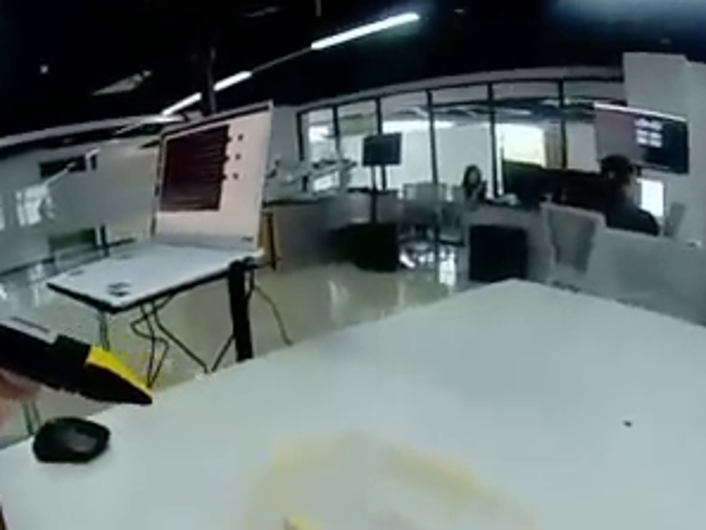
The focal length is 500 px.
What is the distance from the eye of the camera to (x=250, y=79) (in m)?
6.322

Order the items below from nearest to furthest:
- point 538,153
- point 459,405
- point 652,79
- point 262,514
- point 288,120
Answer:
point 262,514 < point 459,405 < point 652,79 < point 538,153 < point 288,120

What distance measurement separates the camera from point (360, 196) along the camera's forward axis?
5539 mm

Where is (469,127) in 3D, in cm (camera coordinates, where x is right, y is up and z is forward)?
(134.6, 162.7, 554.9)

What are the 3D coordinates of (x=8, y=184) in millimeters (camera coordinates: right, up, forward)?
(-3712, 1149, 4629)

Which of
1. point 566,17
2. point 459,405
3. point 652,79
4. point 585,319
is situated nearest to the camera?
point 459,405

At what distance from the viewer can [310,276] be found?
15.847ft

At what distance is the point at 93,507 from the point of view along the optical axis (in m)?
0.364

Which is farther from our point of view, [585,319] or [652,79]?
[652,79]

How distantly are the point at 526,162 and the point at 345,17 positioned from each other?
86.28 inches

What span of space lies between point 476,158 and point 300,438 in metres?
5.387

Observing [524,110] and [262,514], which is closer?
[262,514]

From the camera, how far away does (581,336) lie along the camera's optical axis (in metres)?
0.817

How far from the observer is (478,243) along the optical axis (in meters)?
4.296

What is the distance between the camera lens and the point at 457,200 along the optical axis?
5.300 meters

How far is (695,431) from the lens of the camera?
486 mm

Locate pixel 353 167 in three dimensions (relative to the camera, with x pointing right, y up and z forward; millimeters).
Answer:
(22, 1115, 5656)

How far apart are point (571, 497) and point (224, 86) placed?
675.0 centimetres

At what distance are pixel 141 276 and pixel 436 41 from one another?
5.559m

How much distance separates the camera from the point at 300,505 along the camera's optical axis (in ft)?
1.251

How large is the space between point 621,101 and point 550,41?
3.003 ft

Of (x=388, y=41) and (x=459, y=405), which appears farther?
(x=388, y=41)

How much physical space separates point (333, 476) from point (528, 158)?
5.329 metres
